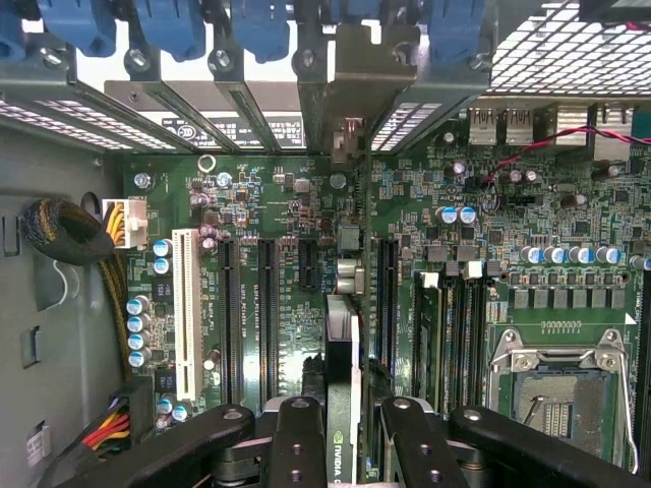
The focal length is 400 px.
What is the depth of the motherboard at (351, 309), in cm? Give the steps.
Physical size ~ 27.1 cm
Edge pixels: (131, 316), (642, 301)
Size in pixels = sqrt((642 - 131)**2 + (316 - 301)**2) = 511 px
Distance = focal length * physical size / size in pixels = 400 * 27.1 / 511 = 21.2 cm
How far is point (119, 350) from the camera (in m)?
0.21
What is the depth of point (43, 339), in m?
0.16
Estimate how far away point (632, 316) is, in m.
0.21
